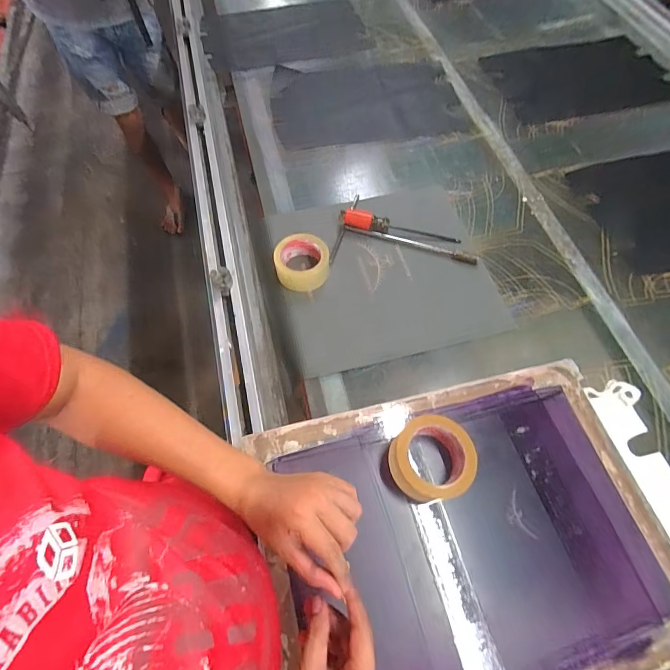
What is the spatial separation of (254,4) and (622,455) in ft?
5.101

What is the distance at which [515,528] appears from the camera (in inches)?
20.18

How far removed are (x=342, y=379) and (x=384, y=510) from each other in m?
0.228

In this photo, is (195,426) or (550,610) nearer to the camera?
(195,426)

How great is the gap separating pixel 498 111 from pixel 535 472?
0.865 m

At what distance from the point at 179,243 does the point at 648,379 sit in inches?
66.50

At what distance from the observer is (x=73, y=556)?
222 millimetres

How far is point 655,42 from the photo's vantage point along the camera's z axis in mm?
1058

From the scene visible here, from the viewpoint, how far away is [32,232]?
5.450 feet

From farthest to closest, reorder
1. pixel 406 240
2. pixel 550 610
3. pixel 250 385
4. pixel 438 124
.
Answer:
1. pixel 438 124
2. pixel 406 240
3. pixel 250 385
4. pixel 550 610

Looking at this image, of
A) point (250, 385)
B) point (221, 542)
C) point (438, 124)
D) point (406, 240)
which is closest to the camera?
point (221, 542)

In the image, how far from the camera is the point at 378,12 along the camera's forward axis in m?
1.154

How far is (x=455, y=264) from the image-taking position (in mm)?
765

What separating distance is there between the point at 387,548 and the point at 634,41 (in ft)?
4.665

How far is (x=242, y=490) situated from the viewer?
1.265ft

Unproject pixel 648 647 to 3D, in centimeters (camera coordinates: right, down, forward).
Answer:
(37.8, 37.8, 46.4)

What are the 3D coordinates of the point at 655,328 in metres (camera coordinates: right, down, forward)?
(0.599, -0.012, 0.719)

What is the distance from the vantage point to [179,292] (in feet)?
5.685

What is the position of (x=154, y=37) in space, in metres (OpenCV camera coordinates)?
(-0.570, -0.943, 1.217)

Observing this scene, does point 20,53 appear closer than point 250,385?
No

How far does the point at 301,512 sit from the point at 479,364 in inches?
17.24

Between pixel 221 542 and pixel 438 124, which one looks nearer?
pixel 221 542

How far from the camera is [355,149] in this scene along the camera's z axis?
35.77 inches
